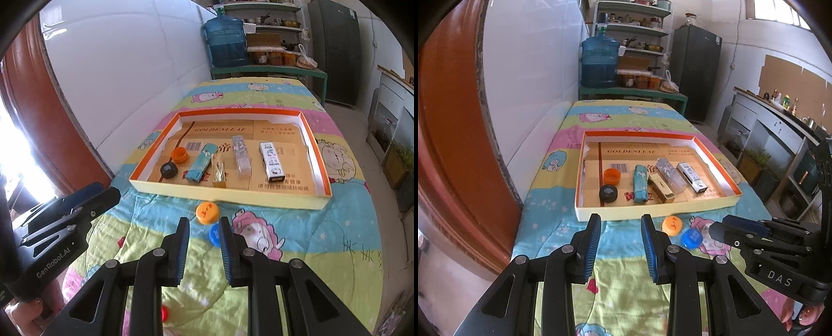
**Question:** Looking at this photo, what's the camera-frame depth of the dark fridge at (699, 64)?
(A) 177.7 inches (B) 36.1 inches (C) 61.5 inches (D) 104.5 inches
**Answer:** C

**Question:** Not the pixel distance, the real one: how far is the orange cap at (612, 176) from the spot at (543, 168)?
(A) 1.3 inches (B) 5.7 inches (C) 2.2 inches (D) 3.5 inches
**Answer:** B

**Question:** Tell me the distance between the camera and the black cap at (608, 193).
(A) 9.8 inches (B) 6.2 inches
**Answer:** A

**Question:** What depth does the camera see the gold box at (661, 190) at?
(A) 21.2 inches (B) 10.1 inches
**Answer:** B

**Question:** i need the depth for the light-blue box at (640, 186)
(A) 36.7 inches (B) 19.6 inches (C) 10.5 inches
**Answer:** C

